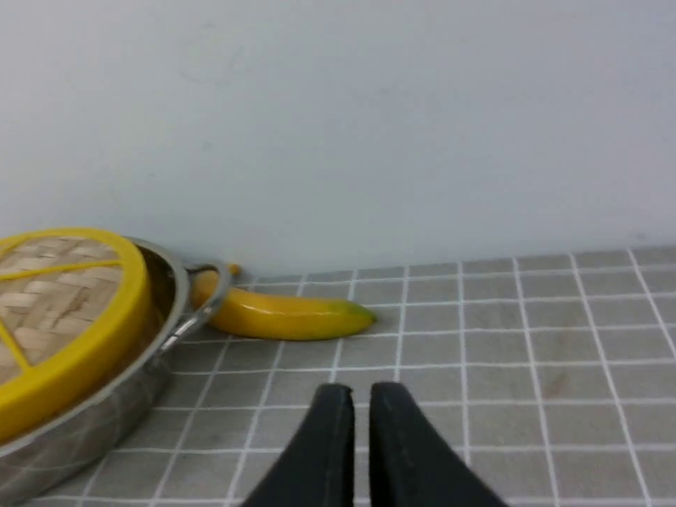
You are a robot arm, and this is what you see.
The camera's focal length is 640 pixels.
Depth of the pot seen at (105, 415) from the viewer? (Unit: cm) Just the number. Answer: 39.6
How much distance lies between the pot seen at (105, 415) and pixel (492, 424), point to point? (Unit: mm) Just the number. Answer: 245
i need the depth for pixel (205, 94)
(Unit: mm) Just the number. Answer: 536
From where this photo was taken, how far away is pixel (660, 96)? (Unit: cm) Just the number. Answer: 49.7
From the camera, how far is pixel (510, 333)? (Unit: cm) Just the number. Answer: 49.1
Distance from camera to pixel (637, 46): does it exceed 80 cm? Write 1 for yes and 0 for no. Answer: 0
